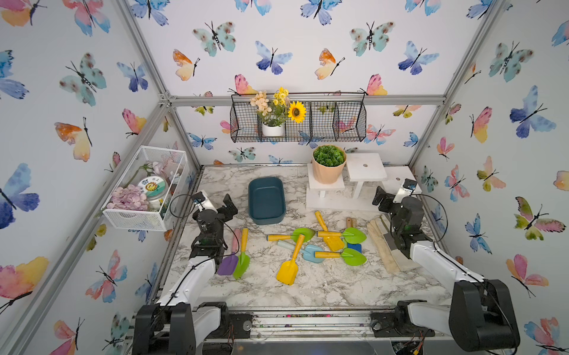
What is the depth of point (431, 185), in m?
1.09
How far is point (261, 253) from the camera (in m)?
0.92
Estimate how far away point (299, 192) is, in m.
1.13
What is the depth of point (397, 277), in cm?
86.2
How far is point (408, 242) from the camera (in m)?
0.63
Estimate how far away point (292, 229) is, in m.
0.99
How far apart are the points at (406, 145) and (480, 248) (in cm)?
57.8
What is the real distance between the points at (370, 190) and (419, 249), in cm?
54.4
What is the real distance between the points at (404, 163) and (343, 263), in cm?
71.1
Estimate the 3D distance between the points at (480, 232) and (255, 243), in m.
0.85
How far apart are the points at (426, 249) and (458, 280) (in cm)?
12.5
